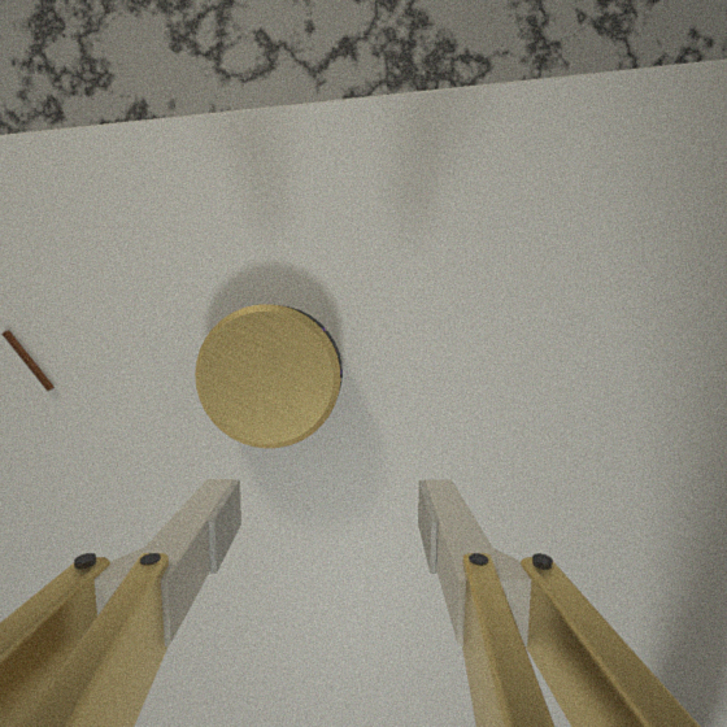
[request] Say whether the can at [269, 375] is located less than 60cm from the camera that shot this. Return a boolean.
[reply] True
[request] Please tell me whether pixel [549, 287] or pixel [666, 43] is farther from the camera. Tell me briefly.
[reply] Given pixel [549, 287] and pixel [666, 43], the farther one from the lens is pixel [666, 43].
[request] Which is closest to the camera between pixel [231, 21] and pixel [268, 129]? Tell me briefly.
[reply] Depth-wise, of pixel [231, 21] and pixel [268, 129], the nearer is pixel [268, 129].
